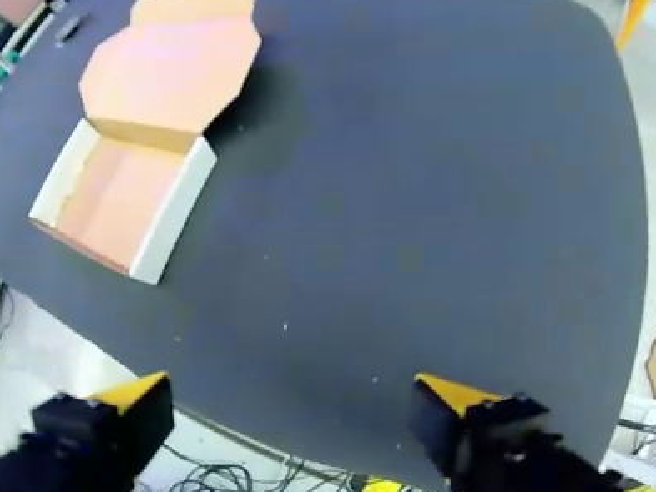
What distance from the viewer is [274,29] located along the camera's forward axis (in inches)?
15.03

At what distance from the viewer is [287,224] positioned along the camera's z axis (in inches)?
12.02

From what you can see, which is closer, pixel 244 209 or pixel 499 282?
pixel 499 282

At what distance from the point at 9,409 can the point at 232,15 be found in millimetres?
1965

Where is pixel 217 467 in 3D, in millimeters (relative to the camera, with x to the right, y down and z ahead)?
(-301, 649, 831)

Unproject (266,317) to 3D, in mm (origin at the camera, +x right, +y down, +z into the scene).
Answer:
(-51, 60, 286)

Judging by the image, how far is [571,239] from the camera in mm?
272

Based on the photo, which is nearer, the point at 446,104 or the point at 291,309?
the point at 291,309

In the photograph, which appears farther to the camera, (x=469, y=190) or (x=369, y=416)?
(x=469, y=190)

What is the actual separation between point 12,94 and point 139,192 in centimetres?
56.5

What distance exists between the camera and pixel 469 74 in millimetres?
329

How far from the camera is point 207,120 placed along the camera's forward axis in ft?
0.963

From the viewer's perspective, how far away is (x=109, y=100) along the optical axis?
0.322 meters

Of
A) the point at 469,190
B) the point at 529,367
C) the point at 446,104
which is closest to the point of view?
the point at 529,367

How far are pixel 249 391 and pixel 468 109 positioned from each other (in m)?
0.337

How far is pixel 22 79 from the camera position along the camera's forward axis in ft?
1.568

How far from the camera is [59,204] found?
0.336m

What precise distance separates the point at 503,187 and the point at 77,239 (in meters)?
0.455

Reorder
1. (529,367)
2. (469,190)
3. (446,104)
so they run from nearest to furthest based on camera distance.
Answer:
1. (529,367)
2. (469,190)
3. (446,104)

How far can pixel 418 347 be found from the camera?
266 mm

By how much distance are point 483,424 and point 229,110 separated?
36.5cm

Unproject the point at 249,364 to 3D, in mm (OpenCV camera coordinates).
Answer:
(-64, 100, 276)

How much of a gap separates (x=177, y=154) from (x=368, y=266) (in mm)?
229
